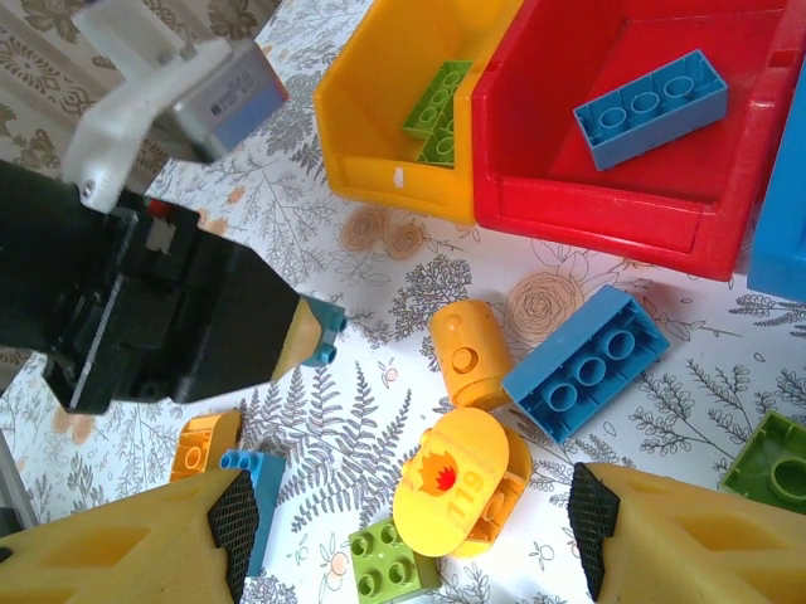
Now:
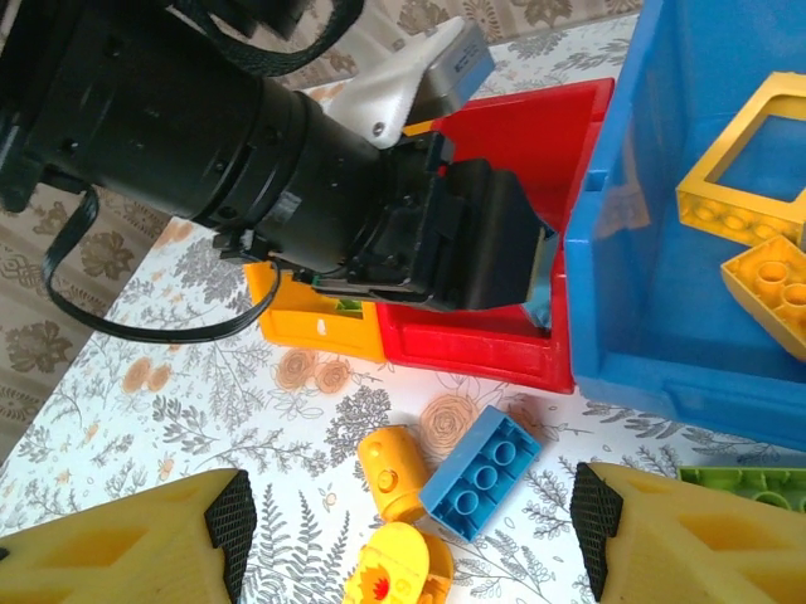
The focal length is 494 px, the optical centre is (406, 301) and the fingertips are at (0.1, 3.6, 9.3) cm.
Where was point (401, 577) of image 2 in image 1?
[471, 470]
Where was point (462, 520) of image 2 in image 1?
[552, 417]
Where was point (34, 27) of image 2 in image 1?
out of view
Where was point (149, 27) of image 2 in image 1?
out of view
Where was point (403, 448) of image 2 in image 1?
[486, 326]
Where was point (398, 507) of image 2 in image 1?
[474, 392]
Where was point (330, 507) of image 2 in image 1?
[390, 383]
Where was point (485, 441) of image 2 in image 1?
[599, 326]
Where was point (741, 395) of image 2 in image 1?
out of view
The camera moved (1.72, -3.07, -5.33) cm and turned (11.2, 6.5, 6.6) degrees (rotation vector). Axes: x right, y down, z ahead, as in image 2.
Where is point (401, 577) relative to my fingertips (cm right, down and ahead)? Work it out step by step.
Match in image 1: (471, 470)
Lens distortion: small
Corrected for the turn = (471, 470) rotated by (-11.2, -6.5, -6.6) degrees = (444, 578)
Parallax in x = 444 − 401 = 43 px
Pixels from centre = 444 − 406 = 38 px
Depth = (focal length × move right − pixels from centre × move ahead) ÷ parallax = (494 × 1.72 − 38 × (-5.33)) ÷ 43 = (849.68 − (-202.54)) ÷ 43 = 1052.22 ÷ 43 = 24.5 cm
Right of the camera ≈ -0.3 cm
Down from the camera ≈ 13.9 cm
From the fingertips = (right, down, depth) − fingertips = (-0.3, 13.9, 24.5) − (0.1, 3.6, 9.3) = (-0.4, 10.3, 15.2) cm
Would closing now pinch that exact spot? no
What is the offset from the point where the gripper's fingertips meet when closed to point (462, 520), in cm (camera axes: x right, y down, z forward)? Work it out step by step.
Match in image 1: (552, 417)
Lens distortion: small
Corrected for the turn = (552, 417) rotated by (-11.2, -6.5, -6.6) degrees = (518, 504)
Parallax in x = 518 − 462 = 56 px
Pixels from centre = 518 − 406 = 112 px
Depth = (focal length × move right − pixels from centre × move ahead) ÷ parallax = (494 × 1.72 − 112 × (-5.33)) ÷ 56 = (849.68 − (-596.96)) ÷ 56 = 1446.64 ÷ 56 = 25.8 cm
Right of the camera = (x − centre x) × depth ÷ focal length = (462 − 406) × 25.8 ÷ 494 = 2.9 cm
Down from the camera = (y − centre y) × depth ÷ focal length = (520 − 301) × 25.8 ÷ 494 = 11.4 cm
From the fingertips = (right, down, depth) − fingertips = (2.9, 11.4, 25.8) − (0.1, 3.6, 9.3) = (2.8, 7.8, 16.5) cm
Would closing now pinch that exact spot? no
